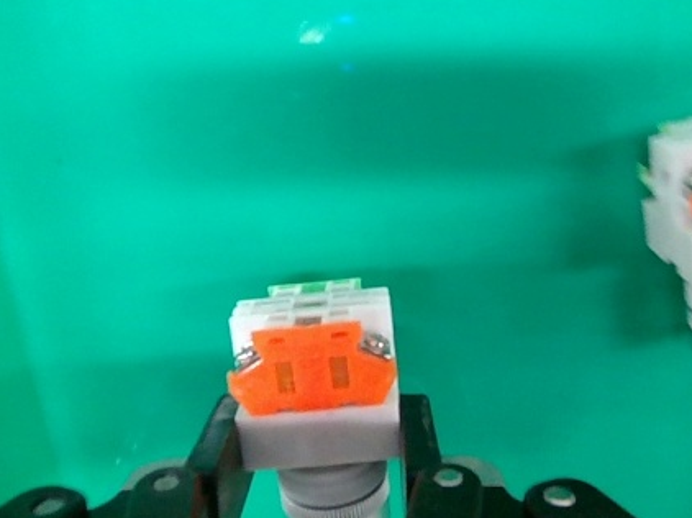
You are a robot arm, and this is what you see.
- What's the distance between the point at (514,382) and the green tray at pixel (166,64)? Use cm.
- around 13.2 centimeters
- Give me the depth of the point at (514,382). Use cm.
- around 19.0 centimeters
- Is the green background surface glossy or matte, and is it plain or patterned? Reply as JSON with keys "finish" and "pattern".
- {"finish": "glossy", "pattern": "plain"}
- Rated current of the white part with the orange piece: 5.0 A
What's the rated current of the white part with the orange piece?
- It's rated at 5.0 A.
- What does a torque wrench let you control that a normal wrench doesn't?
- How tightly a fastener is turned
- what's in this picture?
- A black gripper is around a white part with an orange piece and a grey round base, over a glossy green surface, with another white part partly in view at the right edge.
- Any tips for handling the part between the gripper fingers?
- Grip the white body gently, don't crush it
